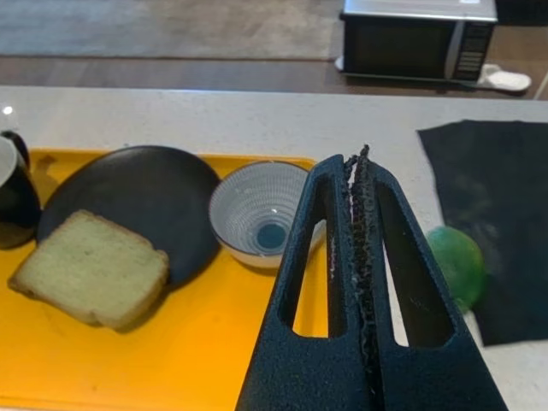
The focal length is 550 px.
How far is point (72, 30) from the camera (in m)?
2.149
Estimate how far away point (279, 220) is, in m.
0.554
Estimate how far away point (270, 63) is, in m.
1.971
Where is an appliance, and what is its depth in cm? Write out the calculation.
Location: (420, 16)
Opposite edges: (340, 17), (494, 24)
Size in the image = √((494 - 340)² + (24 - 17)²) = 154 px
Physical size ≈ 46.4 cm
Distance from the camera = focal length · physical size / size in the image = 550 · 46.4 / 154 = 165.7 cm
